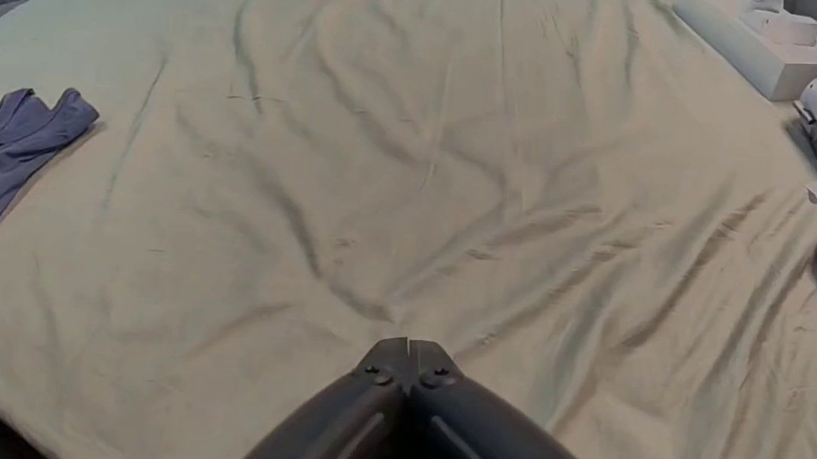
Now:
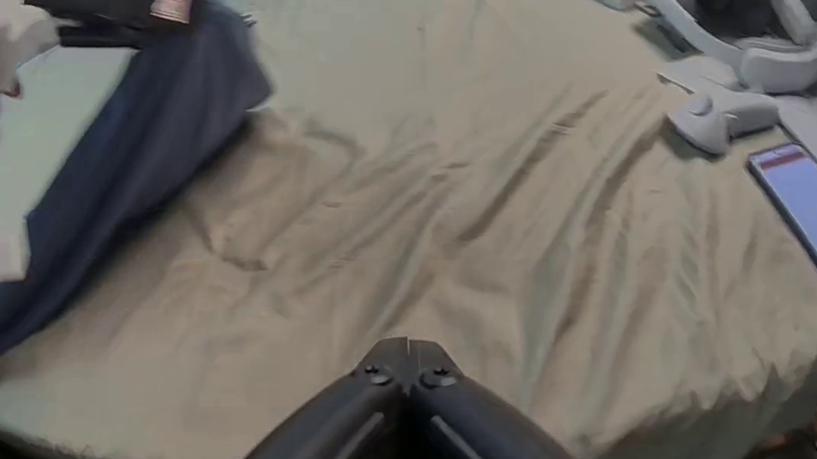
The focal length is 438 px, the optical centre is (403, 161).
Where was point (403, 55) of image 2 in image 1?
[555, 82]
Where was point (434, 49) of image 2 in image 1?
[589, 85]
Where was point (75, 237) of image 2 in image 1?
moved
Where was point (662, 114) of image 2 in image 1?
[815, 242]
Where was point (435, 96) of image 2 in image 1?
[596, 146]
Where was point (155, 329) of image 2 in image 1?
[221, 364]
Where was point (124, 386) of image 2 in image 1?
[168, 429]
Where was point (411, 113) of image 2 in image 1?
[569, 160]
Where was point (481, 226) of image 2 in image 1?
[647, 332]
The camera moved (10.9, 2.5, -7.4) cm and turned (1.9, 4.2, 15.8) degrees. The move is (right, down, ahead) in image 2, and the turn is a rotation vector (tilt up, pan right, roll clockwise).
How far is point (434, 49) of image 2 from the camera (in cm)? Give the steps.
Same point in image 1: (589, 85)
Lens distortion: too large to triangulate
Depth by eye ~ 56.3 cm
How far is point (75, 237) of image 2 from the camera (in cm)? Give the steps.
Same point in image 1: it moved, so can't triangulate
Depth by eye ~ 31.6 cm
